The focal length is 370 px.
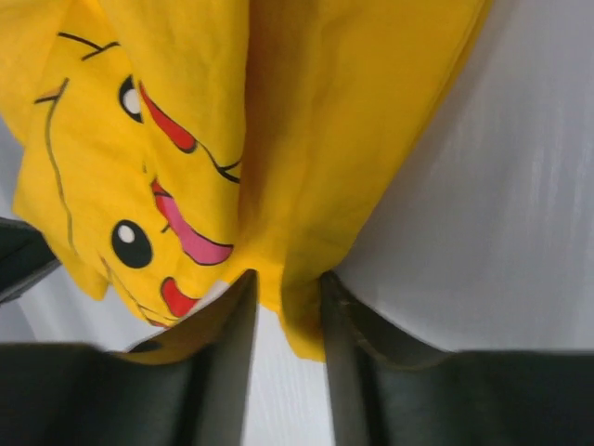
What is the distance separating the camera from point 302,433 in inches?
7.76

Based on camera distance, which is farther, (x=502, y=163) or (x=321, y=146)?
(x=321, y=146)

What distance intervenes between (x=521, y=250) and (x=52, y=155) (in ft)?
0.72

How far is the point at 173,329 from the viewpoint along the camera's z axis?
0.09 metres

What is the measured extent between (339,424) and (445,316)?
2.00 inches

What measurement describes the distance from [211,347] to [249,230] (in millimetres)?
73

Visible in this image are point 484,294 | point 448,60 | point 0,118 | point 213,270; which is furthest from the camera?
point 0,118

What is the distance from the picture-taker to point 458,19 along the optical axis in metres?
0.08

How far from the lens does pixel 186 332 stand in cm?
8.3

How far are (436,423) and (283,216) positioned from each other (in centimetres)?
9.7

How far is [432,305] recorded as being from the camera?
118 millimetres

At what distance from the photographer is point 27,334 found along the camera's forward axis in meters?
0.57

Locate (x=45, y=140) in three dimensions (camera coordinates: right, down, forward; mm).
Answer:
(-133, -45, 190)

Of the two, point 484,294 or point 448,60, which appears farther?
point 484,294

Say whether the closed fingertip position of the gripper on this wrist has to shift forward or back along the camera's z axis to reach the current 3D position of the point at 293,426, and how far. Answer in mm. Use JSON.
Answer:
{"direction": "forward", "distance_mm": 49}

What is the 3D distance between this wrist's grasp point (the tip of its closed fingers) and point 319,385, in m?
0.06

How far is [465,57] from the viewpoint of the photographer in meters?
0.09

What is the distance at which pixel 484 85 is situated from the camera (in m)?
0.09

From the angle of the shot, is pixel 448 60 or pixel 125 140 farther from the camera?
pixel 125 140

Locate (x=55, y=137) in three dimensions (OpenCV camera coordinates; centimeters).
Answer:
(-12.3, -4.5, 18.3)

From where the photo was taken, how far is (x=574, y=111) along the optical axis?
79 mm

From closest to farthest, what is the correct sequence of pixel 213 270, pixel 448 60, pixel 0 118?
pixel 448 60 → pixel 213 270 → pixel 0 118

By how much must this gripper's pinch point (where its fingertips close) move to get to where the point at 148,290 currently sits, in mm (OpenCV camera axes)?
(-78, 15, 50)

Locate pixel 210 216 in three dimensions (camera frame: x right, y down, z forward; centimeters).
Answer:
(-3.0, -0.3, 12.6)

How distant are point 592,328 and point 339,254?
0.238 ft

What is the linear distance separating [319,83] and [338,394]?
0.08 metres

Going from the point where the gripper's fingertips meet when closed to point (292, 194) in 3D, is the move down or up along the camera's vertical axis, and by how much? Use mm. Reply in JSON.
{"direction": "up", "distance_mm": 31}
